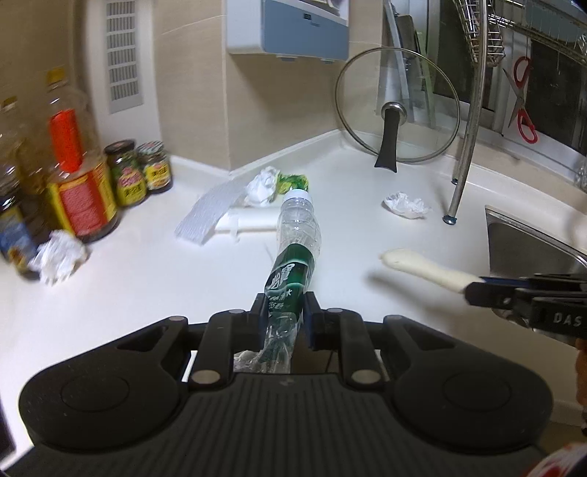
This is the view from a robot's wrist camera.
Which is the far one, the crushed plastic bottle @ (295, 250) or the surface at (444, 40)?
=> the surface at (444, 40)
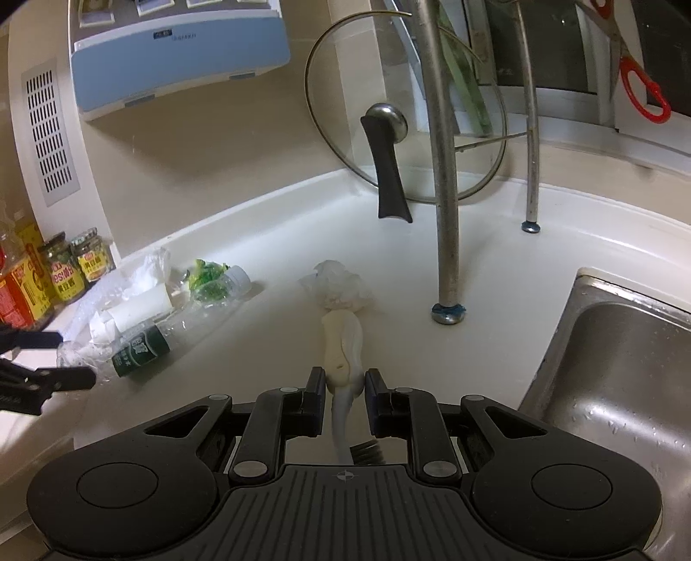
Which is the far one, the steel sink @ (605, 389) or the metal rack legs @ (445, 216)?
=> the steel sink
